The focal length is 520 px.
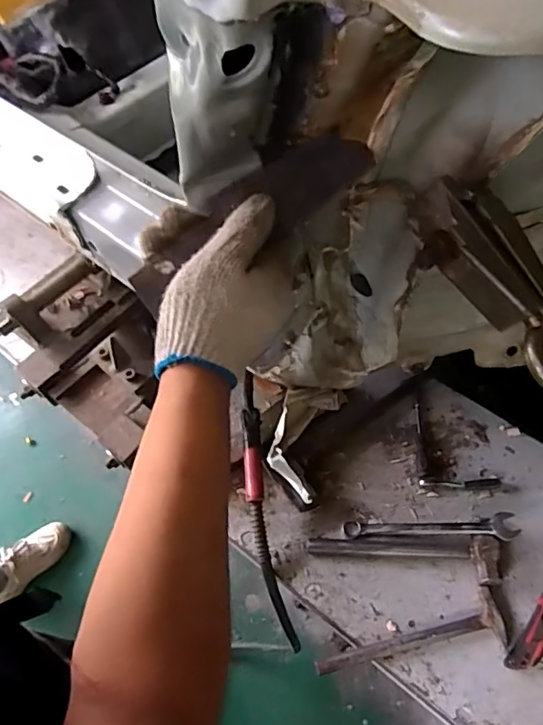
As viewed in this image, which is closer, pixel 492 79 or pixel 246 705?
pixel 492 79

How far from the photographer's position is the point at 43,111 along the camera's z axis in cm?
84.6

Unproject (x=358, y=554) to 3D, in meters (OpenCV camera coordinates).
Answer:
(0.150, 0.328, 0.848)

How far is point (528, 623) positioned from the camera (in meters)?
0.751

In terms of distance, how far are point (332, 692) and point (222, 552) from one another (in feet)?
3.535

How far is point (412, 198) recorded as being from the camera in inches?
17.35

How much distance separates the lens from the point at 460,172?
1.282 feet

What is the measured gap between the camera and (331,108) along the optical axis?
0.357m

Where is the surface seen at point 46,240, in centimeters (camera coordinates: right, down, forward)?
(-55.4, -29.8, 142.7)

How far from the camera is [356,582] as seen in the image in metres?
0.828

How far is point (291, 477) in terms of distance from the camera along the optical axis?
659 millimetres

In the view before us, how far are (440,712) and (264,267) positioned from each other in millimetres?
743

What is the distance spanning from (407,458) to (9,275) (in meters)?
1.025

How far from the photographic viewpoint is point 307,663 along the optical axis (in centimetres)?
123.3

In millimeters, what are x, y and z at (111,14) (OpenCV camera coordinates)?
(-246, -549, 928)

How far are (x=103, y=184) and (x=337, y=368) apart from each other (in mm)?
401

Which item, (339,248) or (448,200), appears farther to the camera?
(339,248)

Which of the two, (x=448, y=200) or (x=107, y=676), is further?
(x=448, y=200)

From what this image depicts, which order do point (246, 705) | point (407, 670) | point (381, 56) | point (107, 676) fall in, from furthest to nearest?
point (246, 705) → point (407, 670) → point (107, 676) → point (381, 56)

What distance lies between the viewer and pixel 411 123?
1.254 feet

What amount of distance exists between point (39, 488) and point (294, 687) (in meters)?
0.918

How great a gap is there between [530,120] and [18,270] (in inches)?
50.13

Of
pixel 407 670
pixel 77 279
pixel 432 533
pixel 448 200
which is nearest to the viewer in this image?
pixel 448 200
